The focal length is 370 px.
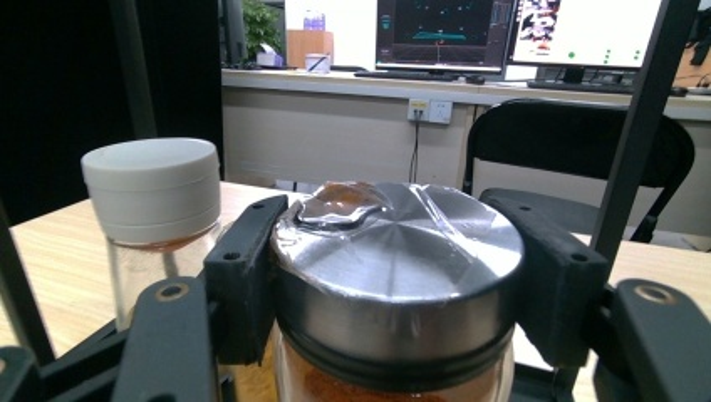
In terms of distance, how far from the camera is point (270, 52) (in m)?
1.954

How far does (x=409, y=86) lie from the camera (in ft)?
5.034

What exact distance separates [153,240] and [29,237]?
0.384 metres

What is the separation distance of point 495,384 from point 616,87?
181.2cm

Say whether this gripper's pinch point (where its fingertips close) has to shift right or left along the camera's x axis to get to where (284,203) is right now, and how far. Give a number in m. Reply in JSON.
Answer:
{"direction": "left", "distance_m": 0.028}

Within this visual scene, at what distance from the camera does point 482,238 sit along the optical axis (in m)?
0.080

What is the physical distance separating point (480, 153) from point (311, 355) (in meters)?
0.992

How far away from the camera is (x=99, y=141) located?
1252 millimetres

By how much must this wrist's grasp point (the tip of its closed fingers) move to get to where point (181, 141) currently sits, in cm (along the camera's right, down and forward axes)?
(-8.9, -3.4, 5.7)

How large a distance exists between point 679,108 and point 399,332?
1.689 meters

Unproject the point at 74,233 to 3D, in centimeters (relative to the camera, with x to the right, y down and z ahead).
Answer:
(-32.5, 3.8, 42.1)

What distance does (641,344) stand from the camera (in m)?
0.053

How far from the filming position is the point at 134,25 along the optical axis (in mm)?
198

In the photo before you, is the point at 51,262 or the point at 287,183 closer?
the point at 51,262

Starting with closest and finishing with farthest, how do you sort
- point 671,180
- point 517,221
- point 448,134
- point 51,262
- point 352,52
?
point 517,221 < point 51,262 < point 671,180 < point 448,134 < point 352,52

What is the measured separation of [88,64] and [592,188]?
1.835 m

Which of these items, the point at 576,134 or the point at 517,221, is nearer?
the point at 517,221

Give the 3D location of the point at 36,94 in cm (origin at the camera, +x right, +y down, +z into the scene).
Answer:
(-90.4, -30.2, 103.0)

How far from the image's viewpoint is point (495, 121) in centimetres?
91.6

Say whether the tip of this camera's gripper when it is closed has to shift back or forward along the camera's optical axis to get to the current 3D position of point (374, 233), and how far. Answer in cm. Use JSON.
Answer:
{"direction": "back", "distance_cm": 3.2}

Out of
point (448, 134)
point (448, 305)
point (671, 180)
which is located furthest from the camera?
point (448, 134)

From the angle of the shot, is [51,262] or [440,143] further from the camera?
[440,143]

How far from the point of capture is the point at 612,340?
0.065 m

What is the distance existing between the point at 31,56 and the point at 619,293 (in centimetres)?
139.5

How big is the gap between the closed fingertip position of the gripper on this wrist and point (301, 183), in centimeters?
175.4

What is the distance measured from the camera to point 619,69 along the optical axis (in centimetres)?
151.7

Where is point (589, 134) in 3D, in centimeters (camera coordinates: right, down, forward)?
(53.3, -15.0, 82.3)
